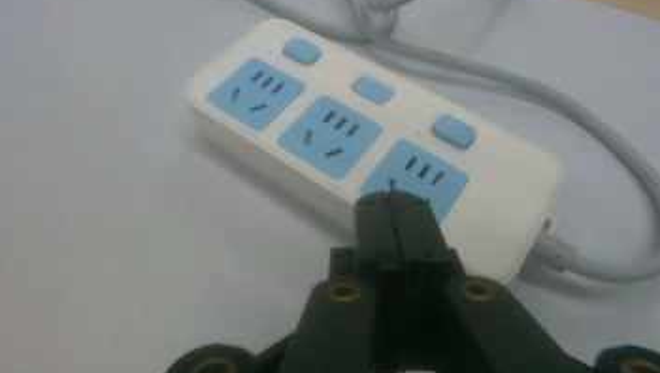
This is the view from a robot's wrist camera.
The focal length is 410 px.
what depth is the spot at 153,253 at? 18.4 cm.
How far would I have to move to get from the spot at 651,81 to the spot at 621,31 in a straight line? 4.5 cm.
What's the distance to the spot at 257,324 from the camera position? 16.7 cm.
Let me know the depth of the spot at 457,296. 6.9 cm.
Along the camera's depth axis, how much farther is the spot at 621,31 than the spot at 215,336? 9.0 cm.
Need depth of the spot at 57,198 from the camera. 19.9 cm.
